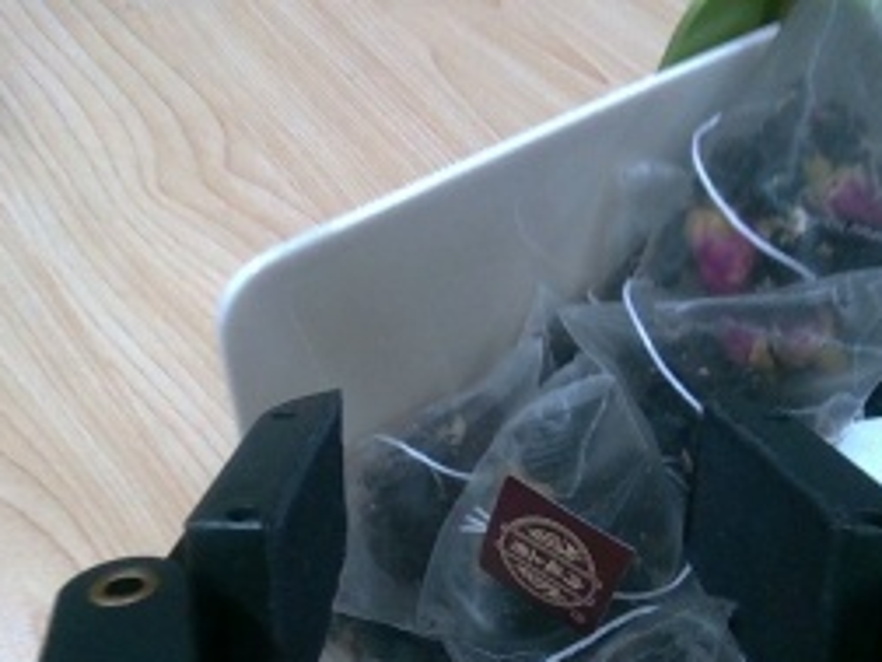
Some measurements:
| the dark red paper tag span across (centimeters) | 1.9 |
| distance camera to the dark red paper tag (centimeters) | 10.6 |
